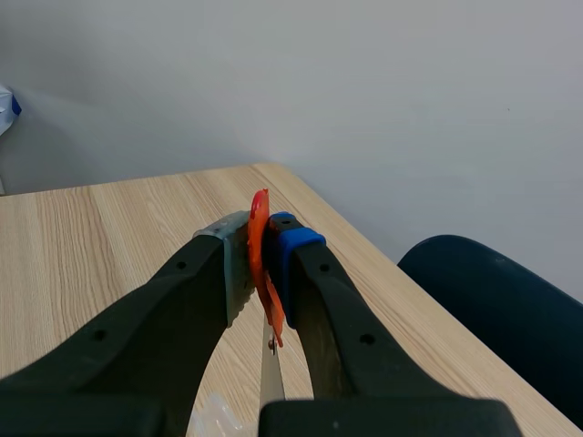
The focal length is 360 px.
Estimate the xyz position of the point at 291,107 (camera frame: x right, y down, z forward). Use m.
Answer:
(-0.011, -0.225, 0.737)

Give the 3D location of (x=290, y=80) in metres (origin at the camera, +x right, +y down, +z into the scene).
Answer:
(-0.014, -0.270, 0.707)

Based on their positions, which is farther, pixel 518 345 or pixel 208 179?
pixel 208 179

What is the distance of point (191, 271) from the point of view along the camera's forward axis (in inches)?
3.36

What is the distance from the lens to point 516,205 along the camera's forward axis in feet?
2.772

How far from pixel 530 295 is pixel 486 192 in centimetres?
38.1

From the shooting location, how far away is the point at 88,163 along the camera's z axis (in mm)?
823

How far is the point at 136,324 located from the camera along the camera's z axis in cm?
6.5

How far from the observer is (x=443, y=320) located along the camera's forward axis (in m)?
0.514

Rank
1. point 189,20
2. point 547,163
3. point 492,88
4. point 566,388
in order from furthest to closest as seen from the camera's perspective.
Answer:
1. point 547,163
2. point 492,88
3. point 189,20
4. point 566,388

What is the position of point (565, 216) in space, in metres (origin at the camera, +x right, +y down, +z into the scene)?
(0.651, -0.001, 0.855)

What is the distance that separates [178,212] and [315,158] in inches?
13.24

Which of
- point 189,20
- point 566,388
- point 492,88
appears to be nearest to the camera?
point 566,388

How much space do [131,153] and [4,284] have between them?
17.27 inches

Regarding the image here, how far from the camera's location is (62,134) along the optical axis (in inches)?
30.81

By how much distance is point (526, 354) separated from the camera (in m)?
0.491

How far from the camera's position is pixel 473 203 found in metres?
0.848

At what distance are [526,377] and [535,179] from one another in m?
0.494

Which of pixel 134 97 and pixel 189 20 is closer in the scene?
pixel 189 20

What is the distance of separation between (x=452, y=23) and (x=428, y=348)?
1.820 feet

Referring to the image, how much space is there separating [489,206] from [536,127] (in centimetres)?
20.4

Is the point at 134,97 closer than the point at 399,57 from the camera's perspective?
No

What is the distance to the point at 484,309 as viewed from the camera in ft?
1.742
